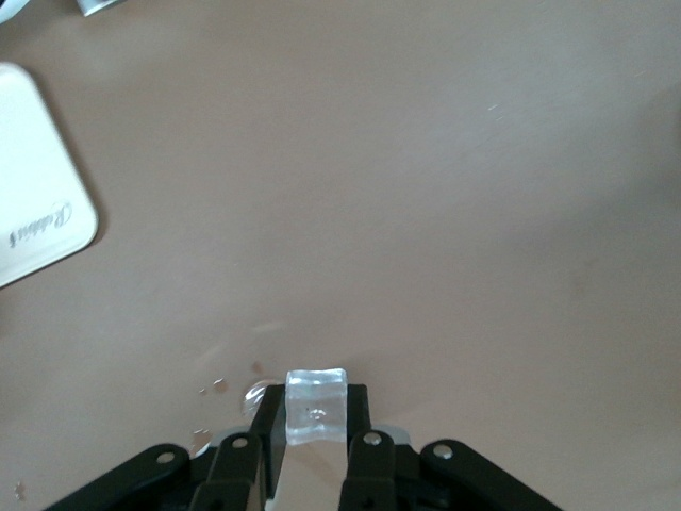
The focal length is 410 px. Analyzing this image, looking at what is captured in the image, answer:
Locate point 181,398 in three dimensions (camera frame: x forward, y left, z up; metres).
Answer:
(0.492, 0.194, -0.170)

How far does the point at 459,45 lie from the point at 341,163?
177 millimetres

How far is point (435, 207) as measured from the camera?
0.453 metres

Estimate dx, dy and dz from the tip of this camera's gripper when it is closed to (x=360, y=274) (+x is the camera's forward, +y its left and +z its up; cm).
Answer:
(30.1, -3.0, 4.1)

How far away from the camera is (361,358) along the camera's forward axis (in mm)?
474

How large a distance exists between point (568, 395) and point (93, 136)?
0.618m

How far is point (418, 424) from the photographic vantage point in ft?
1.568

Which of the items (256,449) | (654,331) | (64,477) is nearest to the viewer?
(256,449)

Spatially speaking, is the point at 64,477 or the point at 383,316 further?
the point at 64,477

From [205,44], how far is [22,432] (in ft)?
1.707

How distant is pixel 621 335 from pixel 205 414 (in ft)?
1.600

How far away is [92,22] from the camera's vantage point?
45.5 centimetres

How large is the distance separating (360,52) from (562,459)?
0.513 metres

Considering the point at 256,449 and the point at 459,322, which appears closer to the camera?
the point at 256,449

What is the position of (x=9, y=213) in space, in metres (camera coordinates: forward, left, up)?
(0.480, 0.393, 0.051)

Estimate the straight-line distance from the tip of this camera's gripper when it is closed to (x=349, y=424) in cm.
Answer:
4.0

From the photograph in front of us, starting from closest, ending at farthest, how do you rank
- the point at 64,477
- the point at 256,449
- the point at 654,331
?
1. the point at 256,449
2. the point at 654,331
3. the point at 64,477

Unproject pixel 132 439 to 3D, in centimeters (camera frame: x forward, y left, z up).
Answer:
(50.1, 25.8, -22.3)

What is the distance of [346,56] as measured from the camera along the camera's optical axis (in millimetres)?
444

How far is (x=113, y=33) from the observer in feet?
1.492

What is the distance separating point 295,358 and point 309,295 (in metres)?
0.076

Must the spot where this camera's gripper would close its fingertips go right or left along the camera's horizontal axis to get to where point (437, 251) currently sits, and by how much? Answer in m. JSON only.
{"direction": "right", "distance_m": 0.116}

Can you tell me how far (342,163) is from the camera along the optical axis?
455 millimetres

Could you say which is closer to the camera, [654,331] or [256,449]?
[256,449]

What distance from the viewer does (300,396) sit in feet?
0.478

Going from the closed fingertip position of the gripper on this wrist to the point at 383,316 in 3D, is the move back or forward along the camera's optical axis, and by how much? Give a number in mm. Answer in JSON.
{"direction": "forward", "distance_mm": 305}

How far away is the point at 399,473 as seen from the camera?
0.108 metres
